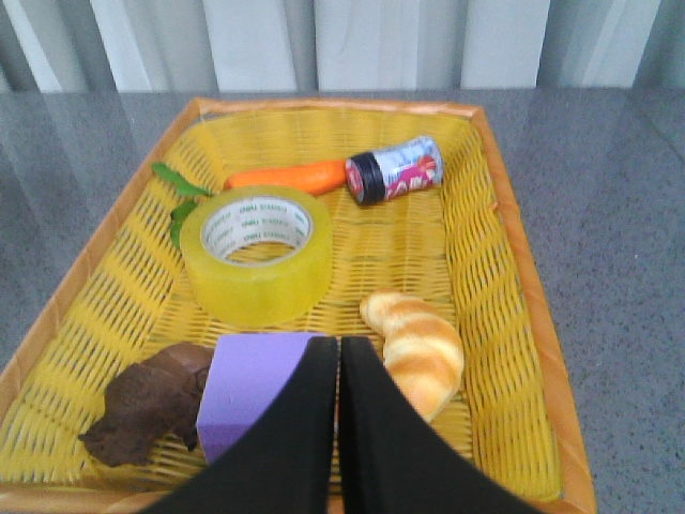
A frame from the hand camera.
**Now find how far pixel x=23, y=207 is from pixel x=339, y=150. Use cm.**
30.5

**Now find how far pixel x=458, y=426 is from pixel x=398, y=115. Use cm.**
30.2

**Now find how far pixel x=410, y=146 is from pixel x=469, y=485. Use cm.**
42.6

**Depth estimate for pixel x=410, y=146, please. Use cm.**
47.0

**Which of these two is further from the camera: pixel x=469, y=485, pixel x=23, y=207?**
pixel x=23, y=207

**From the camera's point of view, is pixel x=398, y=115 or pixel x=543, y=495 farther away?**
pixel x=398, y=115

